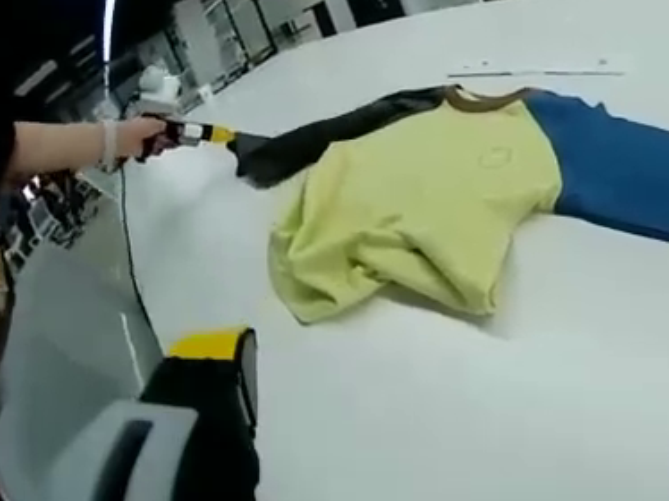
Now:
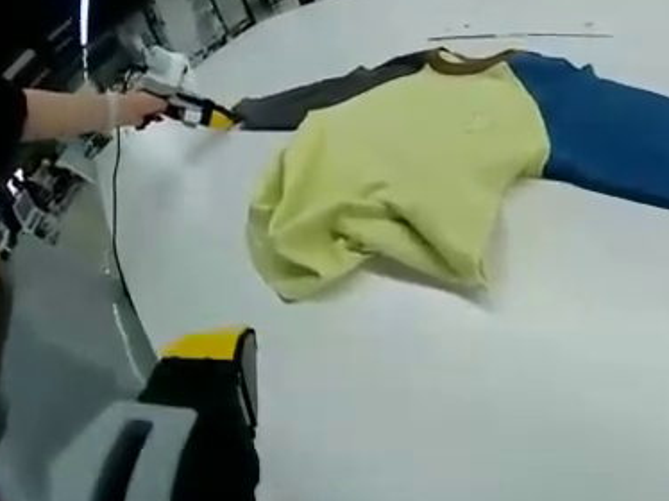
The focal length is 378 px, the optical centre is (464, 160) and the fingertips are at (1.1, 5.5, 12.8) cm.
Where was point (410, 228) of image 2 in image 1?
[424, 258]
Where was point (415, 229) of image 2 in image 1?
[429, 260]
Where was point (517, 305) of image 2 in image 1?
[526, 333]
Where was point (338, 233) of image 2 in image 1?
[356, 261]
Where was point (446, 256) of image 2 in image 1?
[457, 286]
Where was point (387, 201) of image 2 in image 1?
[403, 232]
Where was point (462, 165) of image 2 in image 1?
[475, 199]
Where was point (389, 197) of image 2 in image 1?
[405, 228]
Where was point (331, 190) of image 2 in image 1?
[350, 220]
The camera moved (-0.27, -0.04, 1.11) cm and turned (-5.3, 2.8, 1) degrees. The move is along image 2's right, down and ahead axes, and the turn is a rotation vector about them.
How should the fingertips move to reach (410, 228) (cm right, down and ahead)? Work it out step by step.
Same point in image 1: (424, 258)
Lens distortion: small
Corrected for the turn = (424, 258) rotated by (5.3, -2.8, -1) degrees = (408, 223)
Disparity in y = 223 - 228 = -5 px, too small to triangulate
Depth by eye ≈ 23.9 cm
Right of the camera = (x - centre x) × depth / focal length = (410 - 464) × 23.9 / 378 = -3.4 cm
Down from the camera = (y - centre y) × depth / focal length = (228 - 160) × 23.9 / 378 = 4.3 cm
Offset = (right, down, depth) - fingertips = (-3.4, 4.3, 23.9) - (1.1, 5.5, 12.8) = (-4.5, -1.2, 11.1) cm
If I closed now, would that point be between the fingertips? no
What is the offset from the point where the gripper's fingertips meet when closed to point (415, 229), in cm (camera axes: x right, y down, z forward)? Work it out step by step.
Same point in image 1: (429, 260)
Lens distortion: small
Corrected for the turn = (429, 260) rotated by (5.3, -2.8, -1) degrees = (413, 225)
Disparity in y = 225 - 229 = -4 px, too small to triangulate
Depth by eye ≈ 23.7 cm
Right of the camera ≈ -3.1 cm
Down from the camera ≈ 4.5 cm
Offset = (right, down, depth) - fingertips = (-3.1, 4.5, 23.7) - (1.1, 5.5, 12.8) = (-4.2, -1.0, 10.9) cm
If I closed now, would that point be between the fingertips? no
